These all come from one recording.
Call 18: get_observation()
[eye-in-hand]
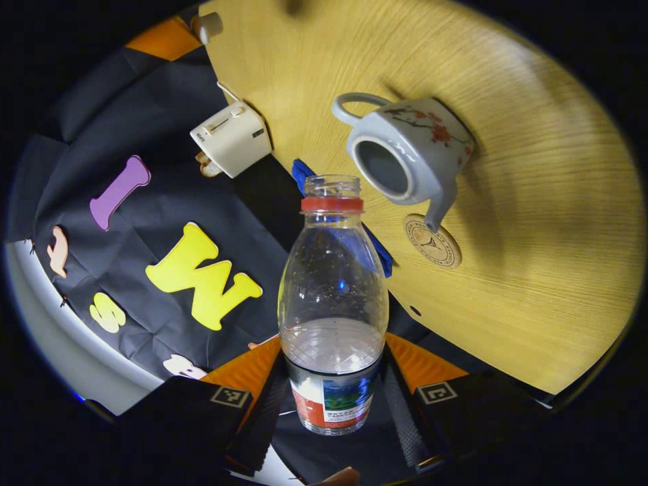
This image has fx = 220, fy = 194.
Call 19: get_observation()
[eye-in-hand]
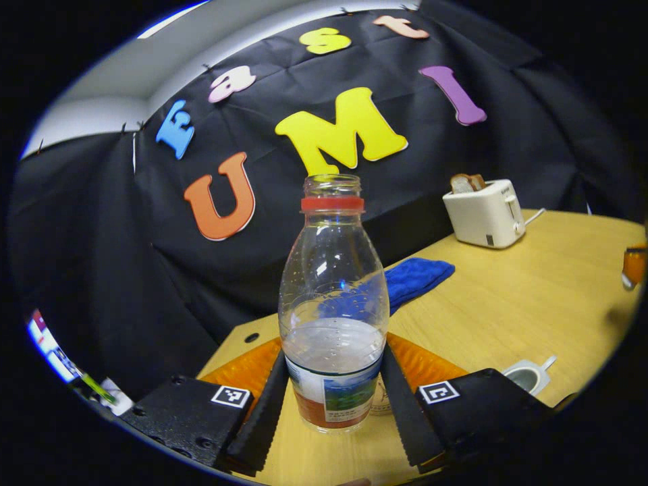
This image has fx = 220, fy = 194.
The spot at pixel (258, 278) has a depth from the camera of 66.2 centimeters.
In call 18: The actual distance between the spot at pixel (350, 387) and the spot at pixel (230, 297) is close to 67.8 centimeters.
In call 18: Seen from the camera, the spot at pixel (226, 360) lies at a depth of 72.6 centimeters.
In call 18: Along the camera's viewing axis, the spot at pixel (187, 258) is 61.2 centimeters out.
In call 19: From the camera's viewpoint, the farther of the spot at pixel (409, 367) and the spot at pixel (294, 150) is the spot at pixel (294, 150).
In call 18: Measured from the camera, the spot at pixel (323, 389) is 8.9 centimeters away.
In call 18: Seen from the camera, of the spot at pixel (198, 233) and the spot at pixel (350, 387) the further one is the spot at pixel (198, 233).
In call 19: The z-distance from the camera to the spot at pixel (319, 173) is 59.7 centimeters.
